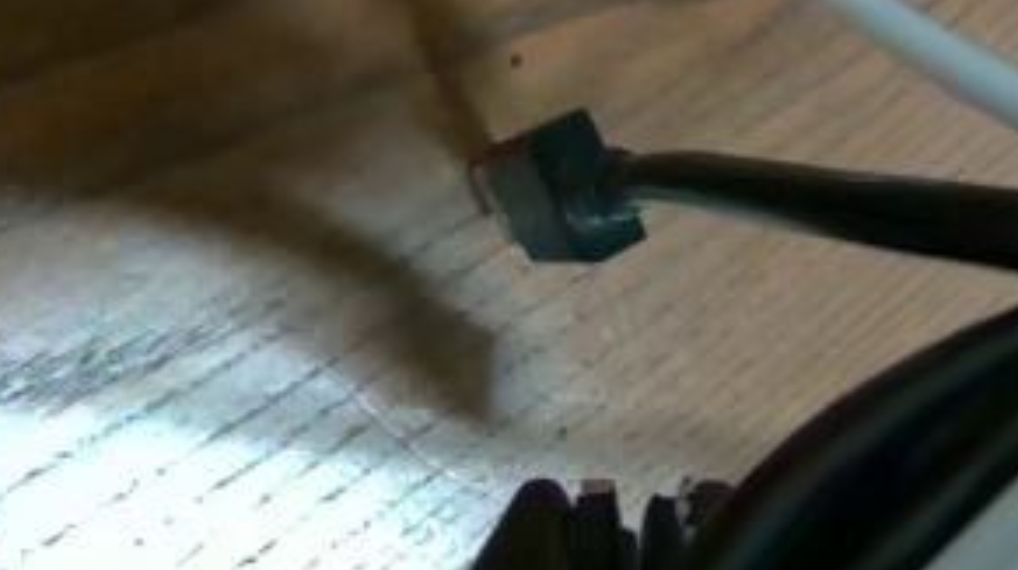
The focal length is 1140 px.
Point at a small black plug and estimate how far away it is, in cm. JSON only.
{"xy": [571, 225], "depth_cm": 13.3}
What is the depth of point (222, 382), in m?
0.126
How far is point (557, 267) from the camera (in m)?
0.149
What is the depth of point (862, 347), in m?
0.190
